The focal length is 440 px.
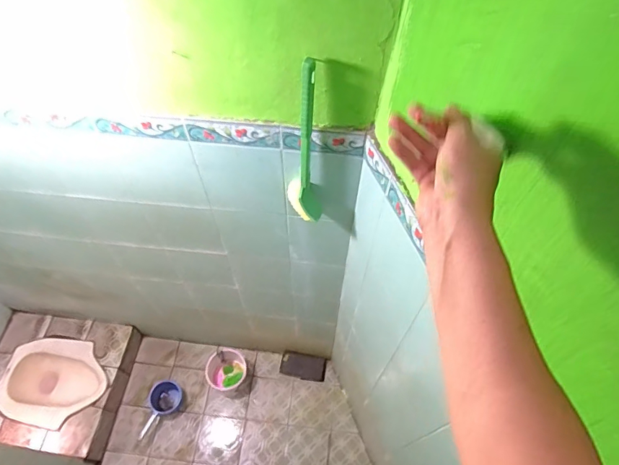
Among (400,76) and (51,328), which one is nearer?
(400,76)

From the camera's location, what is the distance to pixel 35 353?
2.169 meters

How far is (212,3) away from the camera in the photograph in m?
0.695

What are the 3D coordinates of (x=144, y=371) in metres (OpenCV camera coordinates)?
(-0.884, 0.745, 2.335)

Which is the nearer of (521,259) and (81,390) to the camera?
(521,259)

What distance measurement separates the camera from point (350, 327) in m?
1.567

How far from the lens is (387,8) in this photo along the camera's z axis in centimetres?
66.2

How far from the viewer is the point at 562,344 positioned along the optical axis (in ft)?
1.684

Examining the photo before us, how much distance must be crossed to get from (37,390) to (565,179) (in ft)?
8.239

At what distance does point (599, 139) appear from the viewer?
1.271 feet

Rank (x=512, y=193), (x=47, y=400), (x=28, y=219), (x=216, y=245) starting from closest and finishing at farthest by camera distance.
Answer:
1. (x=512, y=193)
2. (x=216, y=245)
3. (x=28, y=219)
4. (x=47, y=400)

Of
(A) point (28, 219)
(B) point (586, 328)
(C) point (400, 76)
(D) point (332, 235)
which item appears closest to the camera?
(B) point (586, 328)

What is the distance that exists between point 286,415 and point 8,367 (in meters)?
1.402

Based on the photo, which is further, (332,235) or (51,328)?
(51,328)

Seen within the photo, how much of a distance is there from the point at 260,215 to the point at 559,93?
34.72 inches

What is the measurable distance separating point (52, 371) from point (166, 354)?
546 mm

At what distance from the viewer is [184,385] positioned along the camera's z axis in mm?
2265

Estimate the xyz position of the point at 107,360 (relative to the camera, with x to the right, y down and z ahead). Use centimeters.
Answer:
(-99.7, 63.1, 214.4)

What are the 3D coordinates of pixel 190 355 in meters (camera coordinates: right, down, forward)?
(-0.637, 0.660, 2.336)

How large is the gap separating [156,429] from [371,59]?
204.9 cm

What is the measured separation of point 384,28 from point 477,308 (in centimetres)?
52.2

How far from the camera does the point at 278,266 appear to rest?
145.4 cm

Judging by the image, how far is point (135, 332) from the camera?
2.261 metres
